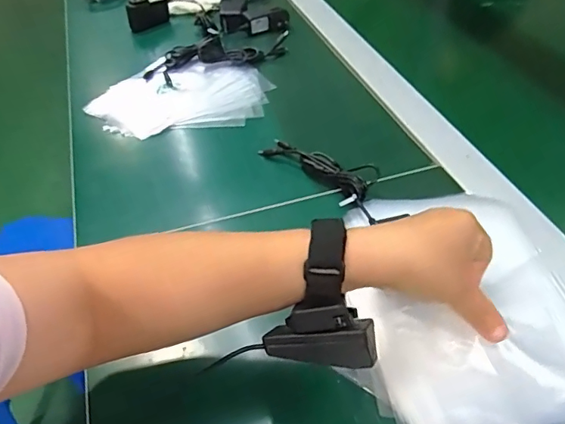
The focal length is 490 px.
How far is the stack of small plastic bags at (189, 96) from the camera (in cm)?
68.1
